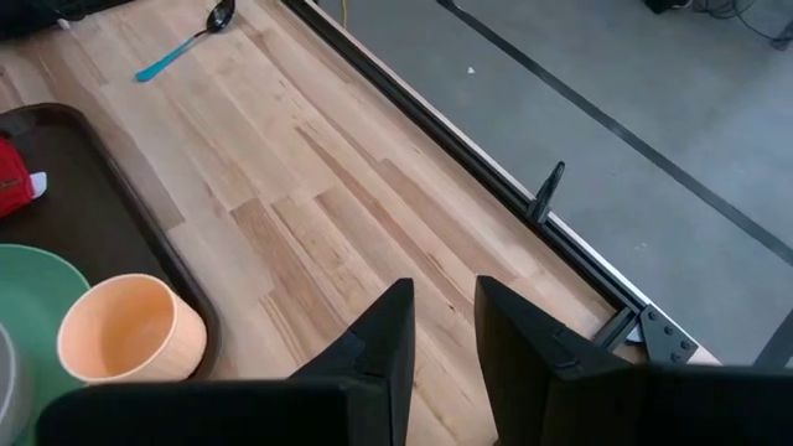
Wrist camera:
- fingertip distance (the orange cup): 37.6 centimetres.
